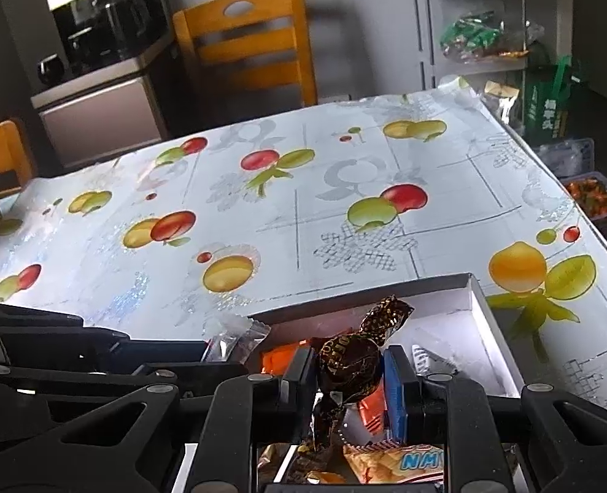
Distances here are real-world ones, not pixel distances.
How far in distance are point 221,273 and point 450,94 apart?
452mm

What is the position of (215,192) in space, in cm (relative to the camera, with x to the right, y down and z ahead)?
(-11.7, -7.2, 60.0)

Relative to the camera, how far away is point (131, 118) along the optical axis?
125.3 centimetres

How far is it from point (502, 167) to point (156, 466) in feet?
1.639

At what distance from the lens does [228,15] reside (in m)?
1.346

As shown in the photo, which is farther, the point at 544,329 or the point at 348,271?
the point at 348,271

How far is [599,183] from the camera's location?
1.402 m

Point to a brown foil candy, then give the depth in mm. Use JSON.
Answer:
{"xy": [351, 360], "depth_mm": 144}

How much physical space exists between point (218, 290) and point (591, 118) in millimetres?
2303

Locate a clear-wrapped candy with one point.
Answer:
(235, 341)

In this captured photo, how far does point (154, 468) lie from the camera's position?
69 mm

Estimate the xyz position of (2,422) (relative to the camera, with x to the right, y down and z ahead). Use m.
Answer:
(-0.082, 0.046, 0.096)

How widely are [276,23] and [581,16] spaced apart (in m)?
1.735

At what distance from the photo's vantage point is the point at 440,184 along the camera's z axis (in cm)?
50.1

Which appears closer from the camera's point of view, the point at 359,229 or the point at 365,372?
the point at 365,372

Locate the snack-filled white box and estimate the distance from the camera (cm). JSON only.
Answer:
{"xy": [490, 319], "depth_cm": 30.8}

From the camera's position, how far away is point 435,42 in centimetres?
134.9

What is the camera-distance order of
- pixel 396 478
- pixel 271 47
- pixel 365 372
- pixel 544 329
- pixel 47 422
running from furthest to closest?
1. pixel 271 47
2. pixel 544 329
3. pixel 396 478
4. pixel 365 372
5. pixel 47 422

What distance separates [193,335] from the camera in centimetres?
41.0

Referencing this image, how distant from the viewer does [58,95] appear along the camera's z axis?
120.1 cm
